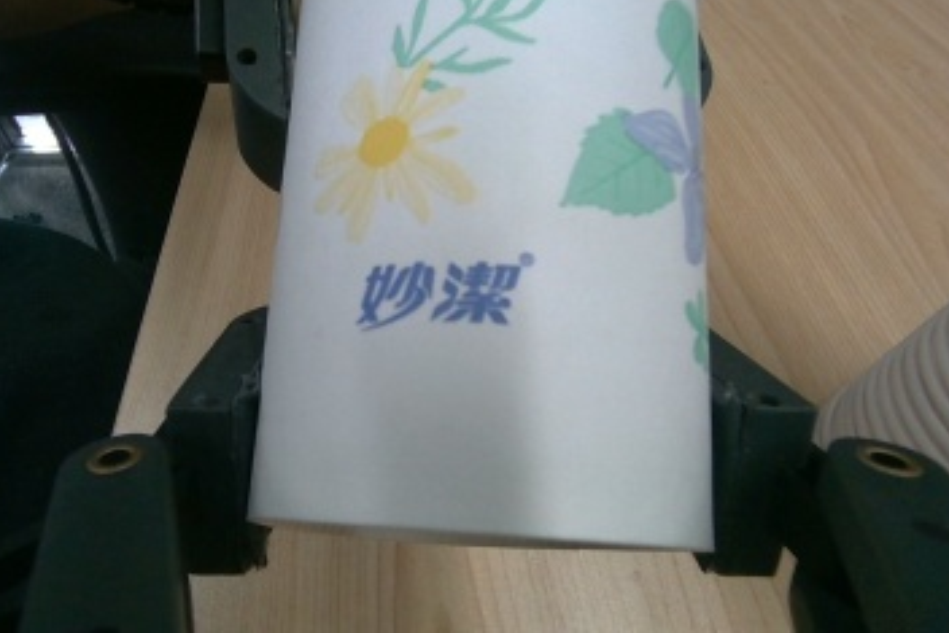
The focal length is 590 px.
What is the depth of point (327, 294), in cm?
6.7
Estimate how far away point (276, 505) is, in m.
0.067
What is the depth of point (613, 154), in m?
0.063
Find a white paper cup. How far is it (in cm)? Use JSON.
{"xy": [483, 410], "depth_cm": 5.9}
